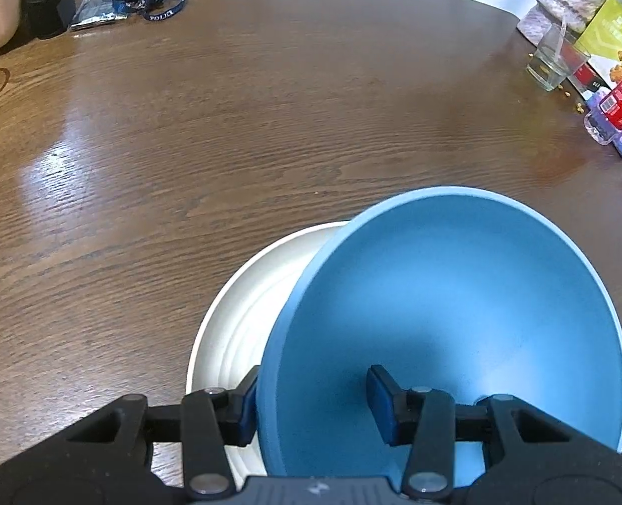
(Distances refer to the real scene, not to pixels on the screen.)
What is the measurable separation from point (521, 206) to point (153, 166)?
0.805 ft

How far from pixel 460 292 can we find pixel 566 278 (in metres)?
0.050

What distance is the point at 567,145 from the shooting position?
43.8 centimetres

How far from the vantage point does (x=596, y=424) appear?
0.359 ft

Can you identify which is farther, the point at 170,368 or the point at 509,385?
the point at 170,368

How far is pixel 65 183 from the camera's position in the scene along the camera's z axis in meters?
0.238

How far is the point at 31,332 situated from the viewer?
0.187 metres

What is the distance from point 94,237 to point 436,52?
1.541 ft

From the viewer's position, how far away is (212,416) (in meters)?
0.083

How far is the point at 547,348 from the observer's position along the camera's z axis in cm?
14.4

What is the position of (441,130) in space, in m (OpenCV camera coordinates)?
(0.133, -0.128, 0.357)

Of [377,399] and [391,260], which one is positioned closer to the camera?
[377,399]

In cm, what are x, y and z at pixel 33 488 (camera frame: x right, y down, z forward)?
(-5.2, 4.1, 4.3)

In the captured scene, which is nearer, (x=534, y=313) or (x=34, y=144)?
(x=534, y=313)

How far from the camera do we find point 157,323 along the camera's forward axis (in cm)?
21.2

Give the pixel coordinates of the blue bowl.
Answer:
[447,329]

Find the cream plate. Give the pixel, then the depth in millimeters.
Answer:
(241,310), 198 millimeters

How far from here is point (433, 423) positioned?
0.078 m

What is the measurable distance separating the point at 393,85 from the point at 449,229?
11.42 inches
